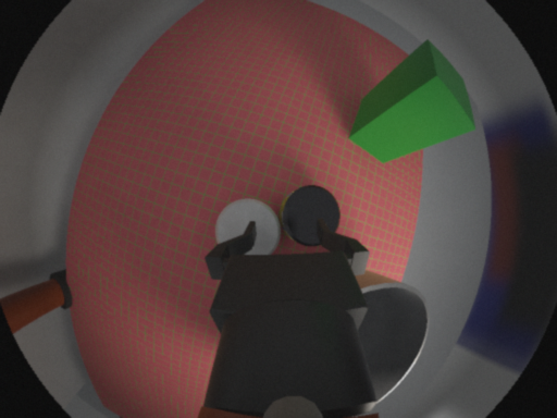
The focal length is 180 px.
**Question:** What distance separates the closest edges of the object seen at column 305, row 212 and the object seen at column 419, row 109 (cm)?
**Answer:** 11.8 centimeters

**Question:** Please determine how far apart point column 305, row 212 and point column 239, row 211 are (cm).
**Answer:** 8.5 centimeters

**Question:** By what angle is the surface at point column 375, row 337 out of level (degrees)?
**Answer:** 84°

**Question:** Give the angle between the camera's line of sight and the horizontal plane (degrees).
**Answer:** 80°

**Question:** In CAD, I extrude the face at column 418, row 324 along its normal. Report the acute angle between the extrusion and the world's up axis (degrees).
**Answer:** 89°

